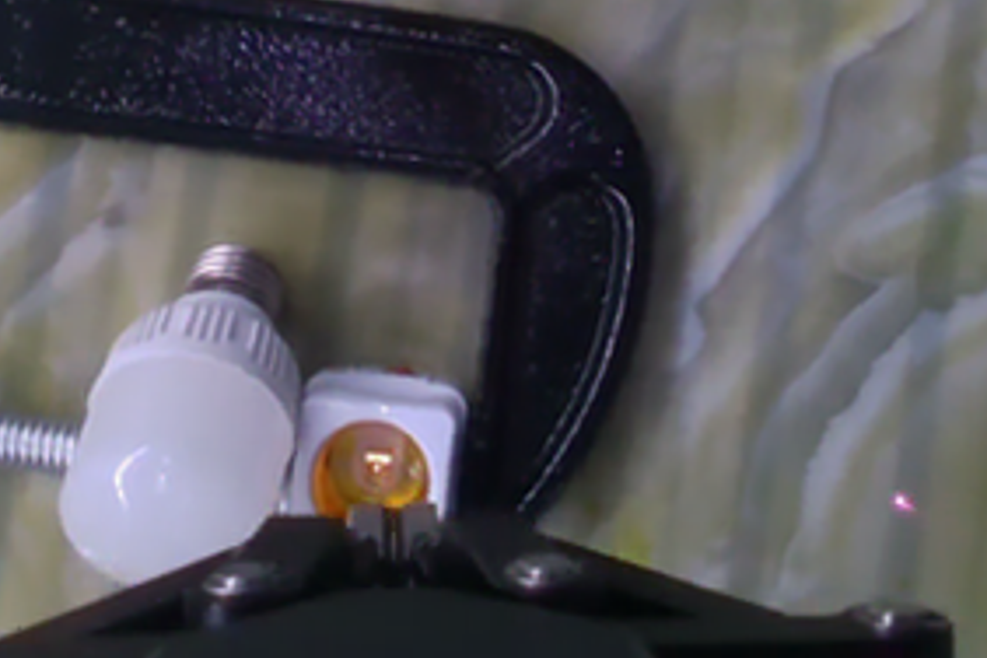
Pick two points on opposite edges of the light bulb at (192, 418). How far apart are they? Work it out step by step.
Real span ≈ 4.8 cm
Endpoints: (91, 389), (293, 448)
Apparent span = sqrt((293 - 91)^2 + (448 - 389)^2) = 210 px
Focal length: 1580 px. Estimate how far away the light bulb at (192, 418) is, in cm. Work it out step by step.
Distance = focal length * real span / apparent span = 1580 * 4.8 / 210 = 36.1 cm
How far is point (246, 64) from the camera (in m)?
0.42
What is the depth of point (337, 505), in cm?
38.6
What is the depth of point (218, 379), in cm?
36.2
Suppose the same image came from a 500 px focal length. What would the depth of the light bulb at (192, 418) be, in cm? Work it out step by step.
Distance = focal length * real span / apparent span = 500 * 4.8 / 210 = 11.4 cm
